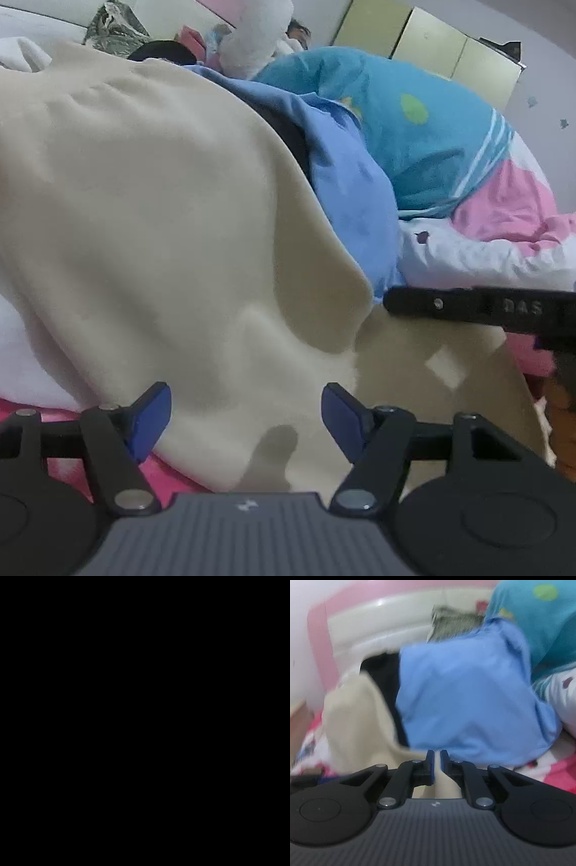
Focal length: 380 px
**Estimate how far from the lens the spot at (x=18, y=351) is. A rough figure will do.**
~12 cm

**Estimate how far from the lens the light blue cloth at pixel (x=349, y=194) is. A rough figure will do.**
~24 cm

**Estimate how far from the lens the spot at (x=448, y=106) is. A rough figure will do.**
~51 cm

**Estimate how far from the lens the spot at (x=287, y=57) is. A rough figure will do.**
~51 cm

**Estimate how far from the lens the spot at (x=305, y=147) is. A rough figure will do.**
~23 cm

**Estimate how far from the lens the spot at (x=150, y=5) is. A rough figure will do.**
~69 cm

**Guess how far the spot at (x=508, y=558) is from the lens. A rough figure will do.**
~4 cm

